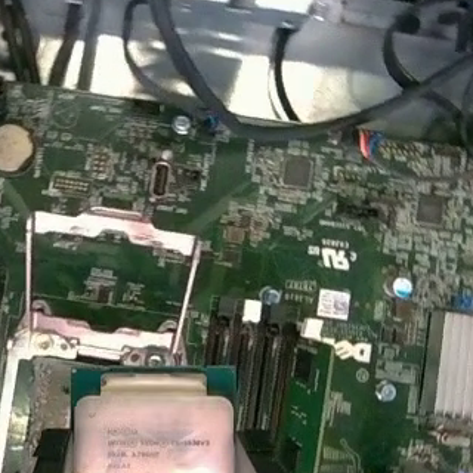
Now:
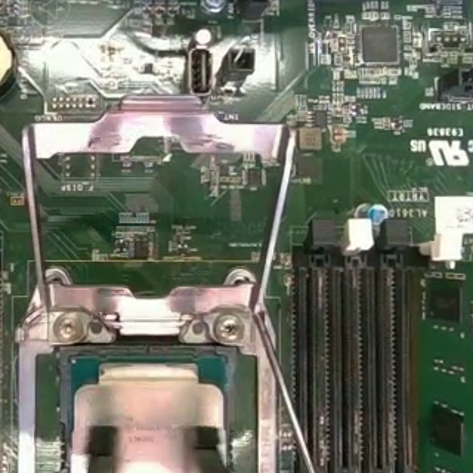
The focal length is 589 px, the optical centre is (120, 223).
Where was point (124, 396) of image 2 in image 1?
hidden
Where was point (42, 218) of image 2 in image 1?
[35, 262]
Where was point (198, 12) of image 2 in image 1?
[170, 131]
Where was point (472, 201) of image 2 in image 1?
[346, 296]
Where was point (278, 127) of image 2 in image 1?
[193, 237]
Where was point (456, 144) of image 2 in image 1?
[341, 253]
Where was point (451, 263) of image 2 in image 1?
[310, 341]
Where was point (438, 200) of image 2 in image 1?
[322, 292]
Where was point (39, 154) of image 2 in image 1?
[37, 230]
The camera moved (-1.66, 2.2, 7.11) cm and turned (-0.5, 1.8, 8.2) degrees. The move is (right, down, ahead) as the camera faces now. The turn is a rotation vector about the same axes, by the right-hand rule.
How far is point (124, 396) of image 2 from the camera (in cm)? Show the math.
Match in image 1: hidden, so can't triangulate
Depth ≈ 16.3 cm
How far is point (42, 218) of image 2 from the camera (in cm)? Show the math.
Match in image 1: (35, 262)
Lens distortion: small
With the camera's turn undone = (35, 262) rotated by (0.5, -1.8, -8.2) degrees = (22, 270)
Shift in y = 270 − 218 = 52 px
Pixels from centre = 270 − 223 = 47 px
Depth = (focal length × move down − pixels from centre × move ahead) ÷ shift = (589 × 2.2 − 47 × 7.11) ÷ 52 = (1295.8 − 334.17) ÷ 52 = 961.63 ÷ 52 = 18.5 cm
